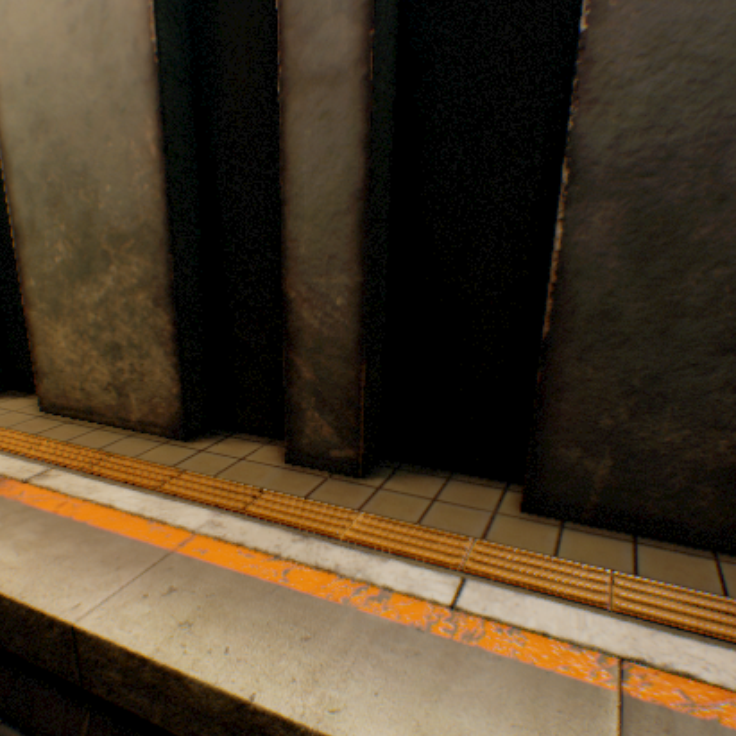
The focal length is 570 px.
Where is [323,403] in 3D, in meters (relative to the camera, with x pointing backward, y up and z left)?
(-3.64, -0.24, 0.30)

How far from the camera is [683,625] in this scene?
2393 mm

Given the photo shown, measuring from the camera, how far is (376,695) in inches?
76.1

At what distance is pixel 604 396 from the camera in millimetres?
3034

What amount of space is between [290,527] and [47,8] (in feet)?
12.4

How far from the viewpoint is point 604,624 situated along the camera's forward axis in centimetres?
238

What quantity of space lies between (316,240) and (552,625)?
2344 mm

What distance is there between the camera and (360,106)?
3.18m

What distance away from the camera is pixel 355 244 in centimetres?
334

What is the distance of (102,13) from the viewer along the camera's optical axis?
3660 millimetres

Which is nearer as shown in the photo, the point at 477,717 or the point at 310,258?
the point at 477,717

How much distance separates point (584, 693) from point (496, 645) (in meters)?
0.34

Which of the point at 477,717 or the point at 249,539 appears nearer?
the point at 477,717

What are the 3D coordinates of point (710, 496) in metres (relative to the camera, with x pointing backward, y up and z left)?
(-2.95, -0.64, -1.63)

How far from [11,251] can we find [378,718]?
16.5ft

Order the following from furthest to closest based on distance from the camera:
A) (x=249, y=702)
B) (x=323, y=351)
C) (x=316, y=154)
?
1. (x=323, y=351)
2. (x=316, y=154)
3. (x=249, y=702)

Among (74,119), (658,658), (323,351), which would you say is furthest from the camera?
(74,119)

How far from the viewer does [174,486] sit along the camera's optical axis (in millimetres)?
3412

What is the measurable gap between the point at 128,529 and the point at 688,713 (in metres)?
2.57

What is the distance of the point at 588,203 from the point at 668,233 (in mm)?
370

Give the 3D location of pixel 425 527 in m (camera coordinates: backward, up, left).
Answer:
(-3.04, -0.86, -0.29)

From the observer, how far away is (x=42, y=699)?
240cm
